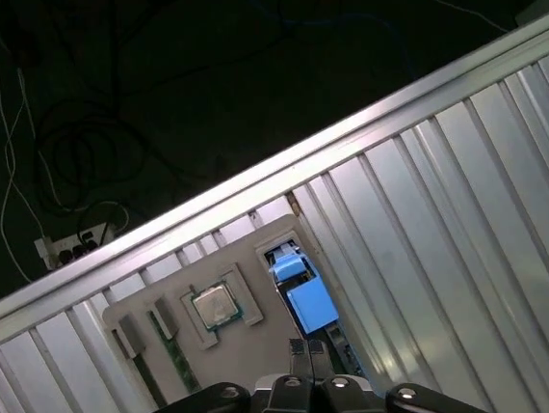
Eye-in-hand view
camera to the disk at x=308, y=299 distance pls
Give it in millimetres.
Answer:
210 millimetres
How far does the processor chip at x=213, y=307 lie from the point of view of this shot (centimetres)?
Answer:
34.8 centimetres
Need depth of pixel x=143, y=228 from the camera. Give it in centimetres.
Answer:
36.7 centimetres
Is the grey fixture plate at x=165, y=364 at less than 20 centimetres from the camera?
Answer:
No
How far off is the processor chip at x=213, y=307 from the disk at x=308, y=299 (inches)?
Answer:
6.4 inches
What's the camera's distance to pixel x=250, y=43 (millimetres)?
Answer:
1201 millimetres
